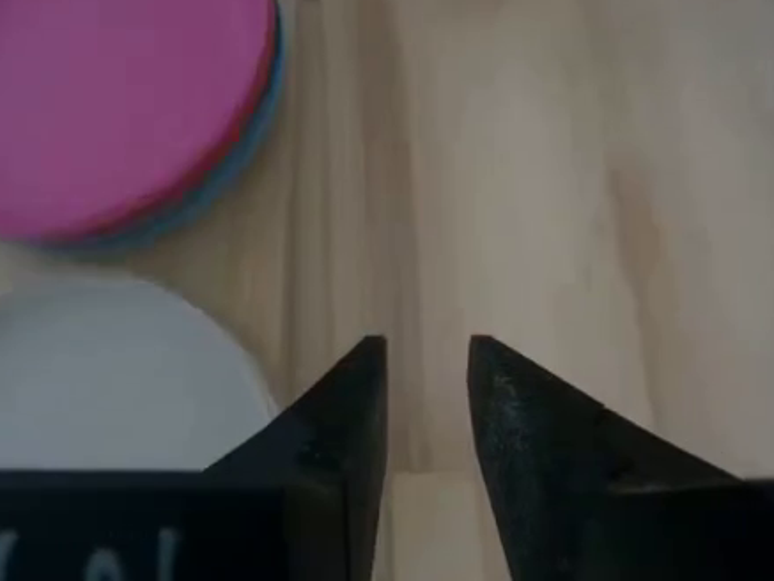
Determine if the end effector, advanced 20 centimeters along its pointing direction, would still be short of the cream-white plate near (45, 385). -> no
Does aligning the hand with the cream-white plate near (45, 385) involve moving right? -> no
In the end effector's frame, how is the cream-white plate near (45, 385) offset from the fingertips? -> left 16.0 centimeters, down 7.9 centimeters, forward 12.1 centimeters
